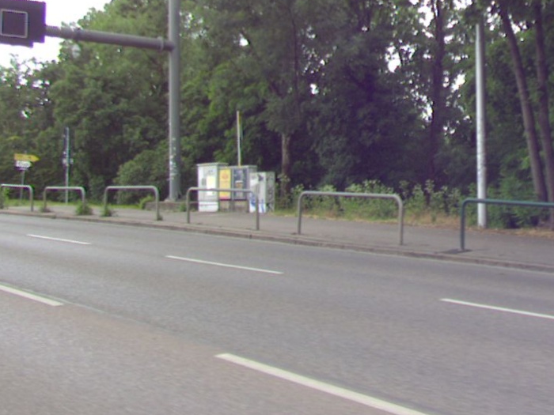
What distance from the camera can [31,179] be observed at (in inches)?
1970

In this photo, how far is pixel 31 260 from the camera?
1365 cm

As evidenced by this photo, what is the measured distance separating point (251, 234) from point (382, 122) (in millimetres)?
18156

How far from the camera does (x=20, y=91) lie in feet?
168

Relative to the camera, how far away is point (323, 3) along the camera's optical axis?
23.3 metres

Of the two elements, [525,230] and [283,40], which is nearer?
[525,230]

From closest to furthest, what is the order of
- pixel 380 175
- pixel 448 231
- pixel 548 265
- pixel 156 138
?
pixel 548 265
pixel 448 231
pixel 380 175
pixel 156 138

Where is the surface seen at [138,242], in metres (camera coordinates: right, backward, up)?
(-2.77, -17.27, -0.67)

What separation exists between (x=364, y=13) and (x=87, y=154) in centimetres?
1965

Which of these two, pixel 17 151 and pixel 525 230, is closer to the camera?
pixel 525 230

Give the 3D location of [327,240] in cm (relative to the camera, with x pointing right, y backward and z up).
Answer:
(102, -1579, -63)

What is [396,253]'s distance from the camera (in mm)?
13597

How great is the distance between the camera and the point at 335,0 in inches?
965

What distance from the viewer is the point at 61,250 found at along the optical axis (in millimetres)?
15603

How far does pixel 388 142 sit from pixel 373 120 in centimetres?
476

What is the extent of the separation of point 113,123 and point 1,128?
959cm

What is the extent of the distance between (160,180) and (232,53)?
20.4 feet

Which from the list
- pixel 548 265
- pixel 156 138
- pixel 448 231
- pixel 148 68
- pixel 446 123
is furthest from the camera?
pixel 148 68

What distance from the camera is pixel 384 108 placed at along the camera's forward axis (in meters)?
35.1

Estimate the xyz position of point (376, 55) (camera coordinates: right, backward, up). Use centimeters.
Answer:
(424, -3318, 628)

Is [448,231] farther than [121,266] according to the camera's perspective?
Yes

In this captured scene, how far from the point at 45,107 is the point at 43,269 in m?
45.3

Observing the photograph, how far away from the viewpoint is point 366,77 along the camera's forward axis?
1423 inches
